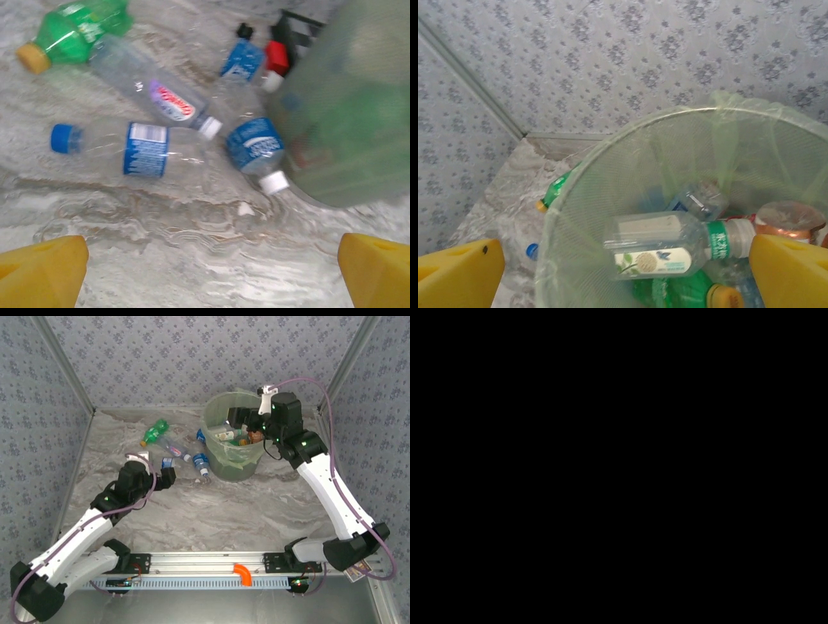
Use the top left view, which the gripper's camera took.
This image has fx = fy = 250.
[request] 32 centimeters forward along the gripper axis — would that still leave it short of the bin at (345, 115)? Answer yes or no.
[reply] No
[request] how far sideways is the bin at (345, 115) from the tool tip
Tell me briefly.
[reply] Roughly 13.1 centimeters right.
